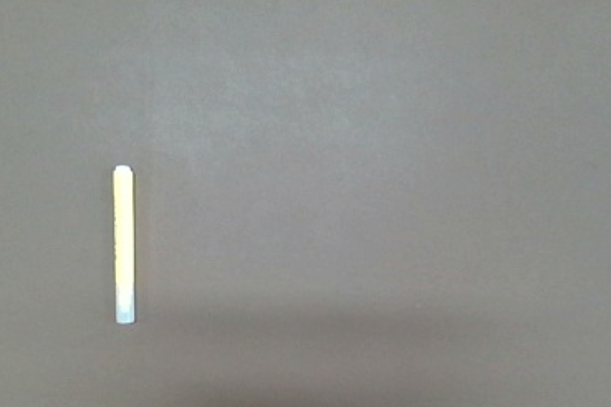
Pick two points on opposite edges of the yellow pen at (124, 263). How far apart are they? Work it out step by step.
Physical span ≈ 13.3 cm
Opposite edges: (124, 166), (124, 323)
Span in the image = 323 - 166 = 157 px
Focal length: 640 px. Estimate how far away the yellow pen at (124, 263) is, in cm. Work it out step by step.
Depth = focal length × physical span / span in the image = 640 × 13.3 / 157 = 54.2 cm
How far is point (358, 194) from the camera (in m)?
0.543
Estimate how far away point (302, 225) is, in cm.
54.7
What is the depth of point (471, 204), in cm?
54.4
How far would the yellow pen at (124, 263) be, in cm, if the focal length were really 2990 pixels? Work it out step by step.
Depth = focal length × physical span / span in the image = 2990 × 13.3 / 157 = 253.3 cm
